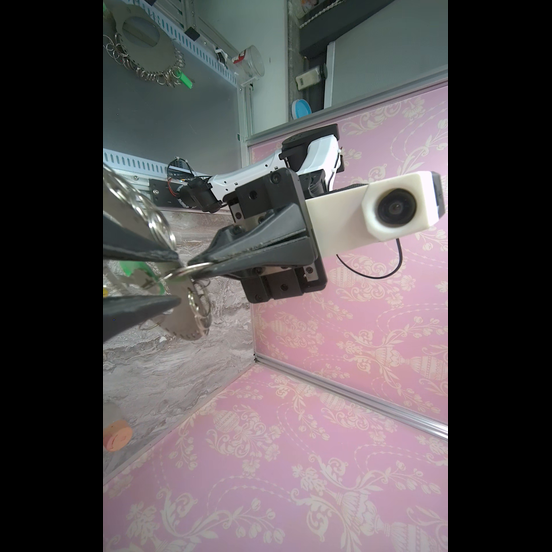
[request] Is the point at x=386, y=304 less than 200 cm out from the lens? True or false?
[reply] true
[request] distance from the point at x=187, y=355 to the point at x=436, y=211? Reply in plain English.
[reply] As the crow flies, the point at x=187, y=355 to the point at x=436, y=211 is 75.7 cm.
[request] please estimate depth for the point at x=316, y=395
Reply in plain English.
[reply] In this image, the depth of the point at x=316, y=395 is roughly 81.8 cm.
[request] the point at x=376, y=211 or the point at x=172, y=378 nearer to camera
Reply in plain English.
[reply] Of the point at x=376, y=211 and the point at x=172, y=378, nearest the camera position is the point at x=376, y=211.
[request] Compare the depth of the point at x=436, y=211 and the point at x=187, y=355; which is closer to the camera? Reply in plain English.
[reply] Weighing the point at x=436, y=211 against the point at x=187, y=355 for camera distance, the nearer is the point at x=436, y=211.
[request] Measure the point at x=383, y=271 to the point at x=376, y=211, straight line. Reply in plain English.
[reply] A string stretched from the point at x=383, y=271 to the point at x=376, y=211 would measure 60.0 cm.
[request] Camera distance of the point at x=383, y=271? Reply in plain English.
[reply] The point at x=383, y=271 has a depth from the camera of 66.0 cm.
